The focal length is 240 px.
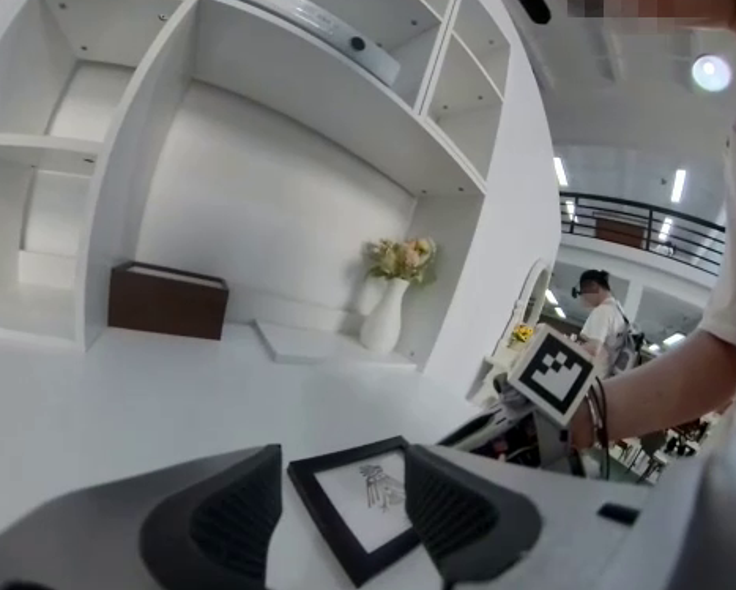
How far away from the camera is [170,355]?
0.886 feet

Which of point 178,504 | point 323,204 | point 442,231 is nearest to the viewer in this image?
point 178,504

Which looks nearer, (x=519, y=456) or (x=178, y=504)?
(x=178, y=504)

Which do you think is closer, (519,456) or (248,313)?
(519,456)

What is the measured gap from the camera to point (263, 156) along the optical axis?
0.48 m

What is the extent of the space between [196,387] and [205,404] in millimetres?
37

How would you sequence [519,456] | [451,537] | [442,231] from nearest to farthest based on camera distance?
[451,537] → [519,456] → [442,231]

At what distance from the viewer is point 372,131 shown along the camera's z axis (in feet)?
1.58

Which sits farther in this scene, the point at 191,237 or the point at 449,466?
the point at 191,237

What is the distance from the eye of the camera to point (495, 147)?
576mm

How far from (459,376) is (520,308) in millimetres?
743

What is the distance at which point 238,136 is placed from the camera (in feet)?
1.44

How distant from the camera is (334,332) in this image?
674 millimetres

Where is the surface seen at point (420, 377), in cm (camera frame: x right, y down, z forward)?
(13.3, 20.5, 56.7)

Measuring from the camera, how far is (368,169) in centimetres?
64.9

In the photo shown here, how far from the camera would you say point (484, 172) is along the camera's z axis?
584 millimetres

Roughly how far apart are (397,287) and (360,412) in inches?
14.36

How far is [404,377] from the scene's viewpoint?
1.748ft

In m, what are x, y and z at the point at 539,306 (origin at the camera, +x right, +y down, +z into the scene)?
(1.476, 0.066, 1.825)

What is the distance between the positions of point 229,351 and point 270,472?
35.5 cm

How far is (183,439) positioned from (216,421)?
4.2 cm

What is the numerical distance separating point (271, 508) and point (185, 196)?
565mm

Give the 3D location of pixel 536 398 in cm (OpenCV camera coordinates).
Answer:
(14.1, 8.1, 16.4)
